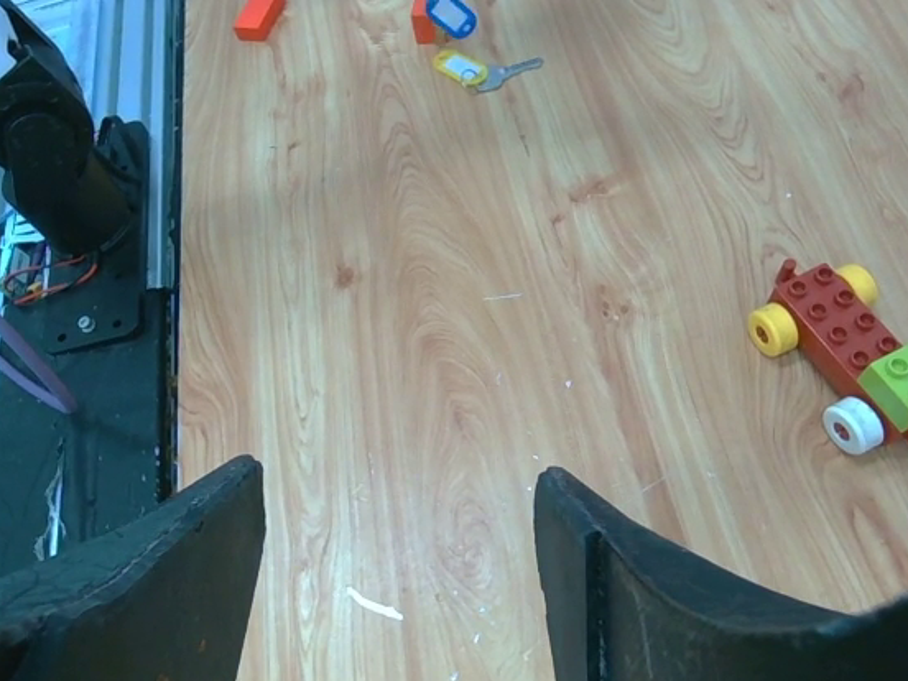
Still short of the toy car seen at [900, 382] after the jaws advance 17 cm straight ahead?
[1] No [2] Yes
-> 1
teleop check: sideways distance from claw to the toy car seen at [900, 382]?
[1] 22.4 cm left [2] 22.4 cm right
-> 2
